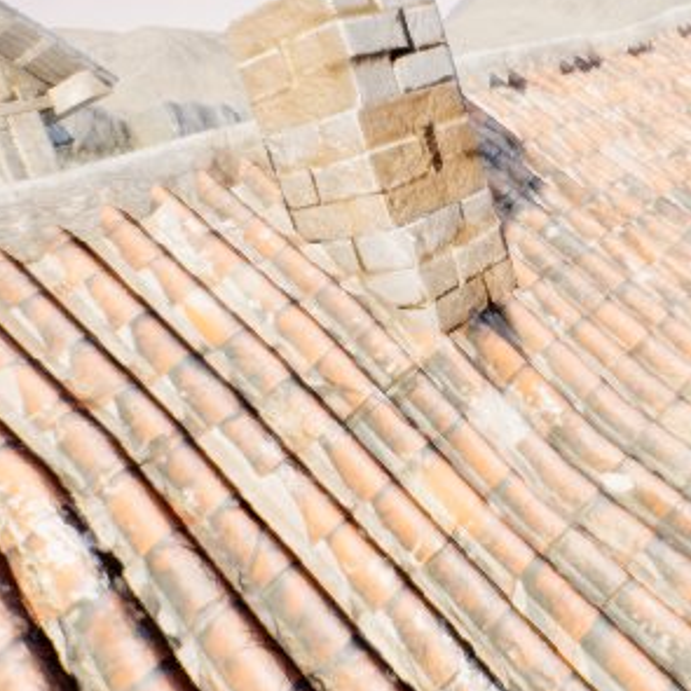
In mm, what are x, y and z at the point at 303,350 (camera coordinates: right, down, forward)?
(-112, 4, 2371)

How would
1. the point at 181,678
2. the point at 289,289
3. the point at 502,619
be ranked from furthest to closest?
the point at 289,289, the point at 502,619, the point at 181,678

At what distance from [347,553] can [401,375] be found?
2.02 feet

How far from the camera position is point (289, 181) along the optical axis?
8.74 ft

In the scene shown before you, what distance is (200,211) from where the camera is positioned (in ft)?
8.96

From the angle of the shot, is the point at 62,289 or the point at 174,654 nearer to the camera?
the point at 174,654

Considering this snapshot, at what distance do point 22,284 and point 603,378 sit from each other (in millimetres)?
1836

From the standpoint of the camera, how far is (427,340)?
8.17 ft

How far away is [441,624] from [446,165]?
147cm

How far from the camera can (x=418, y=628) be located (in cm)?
185

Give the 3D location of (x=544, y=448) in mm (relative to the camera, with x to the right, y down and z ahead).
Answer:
(614, 308, 2254)

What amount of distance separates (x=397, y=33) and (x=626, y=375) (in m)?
1.43

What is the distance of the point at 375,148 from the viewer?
2342mm

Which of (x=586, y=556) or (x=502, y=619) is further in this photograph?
(x=586, y=556)

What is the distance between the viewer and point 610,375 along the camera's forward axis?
2608 millimetres

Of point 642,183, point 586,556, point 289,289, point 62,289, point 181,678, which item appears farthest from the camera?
point 642,183

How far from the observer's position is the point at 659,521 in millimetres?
2232

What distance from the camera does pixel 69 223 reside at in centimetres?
251

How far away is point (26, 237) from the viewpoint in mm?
2436

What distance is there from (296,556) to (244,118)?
5393cm

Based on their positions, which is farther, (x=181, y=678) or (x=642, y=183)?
(x=642, y=183)

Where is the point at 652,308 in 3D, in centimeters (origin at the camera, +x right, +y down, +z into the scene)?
(124, -15, 286)

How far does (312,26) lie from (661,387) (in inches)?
66.8
